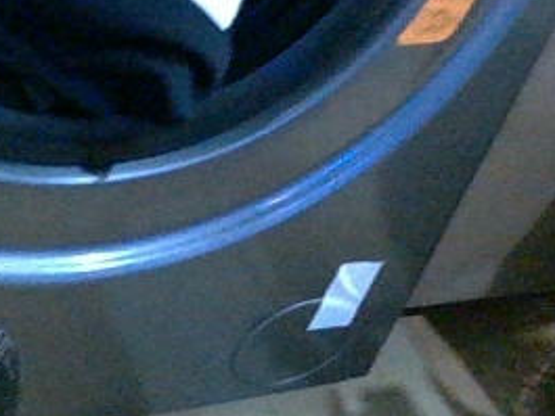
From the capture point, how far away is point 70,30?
0.45m

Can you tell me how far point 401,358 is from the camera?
2.752ft

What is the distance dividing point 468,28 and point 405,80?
0.161 feet

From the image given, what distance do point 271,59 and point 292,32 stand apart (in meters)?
0.02

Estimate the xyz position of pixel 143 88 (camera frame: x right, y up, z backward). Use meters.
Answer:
(-0.073, 0.065, -0.454)

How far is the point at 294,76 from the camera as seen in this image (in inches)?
20.16

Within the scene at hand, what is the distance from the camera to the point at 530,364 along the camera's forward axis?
88.2cm

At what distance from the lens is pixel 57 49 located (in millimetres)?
457

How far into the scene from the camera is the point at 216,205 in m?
0.55

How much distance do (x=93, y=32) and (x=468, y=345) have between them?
57.4 cm

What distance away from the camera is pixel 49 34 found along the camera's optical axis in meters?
0.46

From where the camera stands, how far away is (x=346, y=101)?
0.52m

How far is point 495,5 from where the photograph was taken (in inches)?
19.43

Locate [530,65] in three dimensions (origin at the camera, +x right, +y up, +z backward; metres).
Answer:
(0.163, 0.092, -0.539)

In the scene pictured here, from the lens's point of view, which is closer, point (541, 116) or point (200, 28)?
point (200, 28)

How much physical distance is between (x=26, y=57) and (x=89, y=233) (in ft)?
0.39

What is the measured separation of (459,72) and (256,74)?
12.7 cm

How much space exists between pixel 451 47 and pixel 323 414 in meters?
0.39

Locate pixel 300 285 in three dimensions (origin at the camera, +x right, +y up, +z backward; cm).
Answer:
(1.8, -6.0, -64.7)
